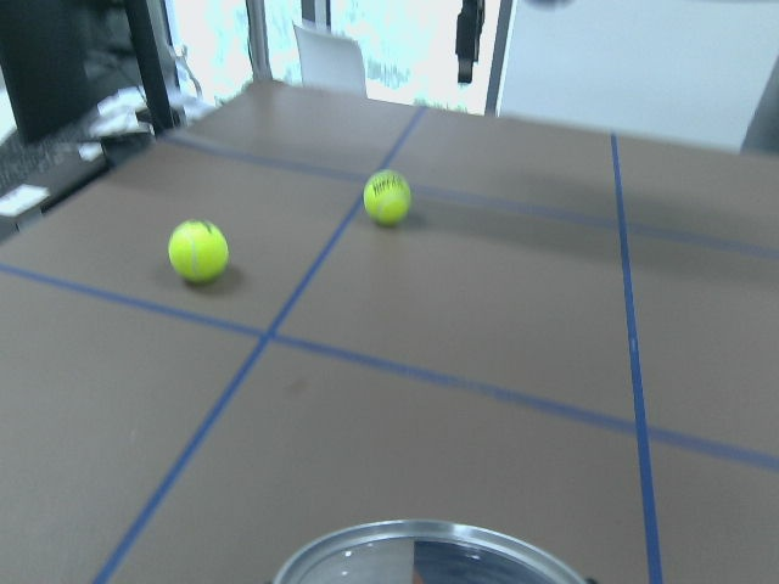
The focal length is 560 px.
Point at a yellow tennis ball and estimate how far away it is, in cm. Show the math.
Pixel: (199, 252)
Opposite edges: (198, 220), (198, 282)
Apparent size = 282 - 220 = 62 px
Actual size ≈ 7.0 cm
Distance from the camera = focal length × actual size / apparent size = 560 × 7.0 / 62 = 63.2 cm
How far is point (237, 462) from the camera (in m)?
0.467
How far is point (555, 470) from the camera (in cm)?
47.2
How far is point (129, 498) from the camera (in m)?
0.440
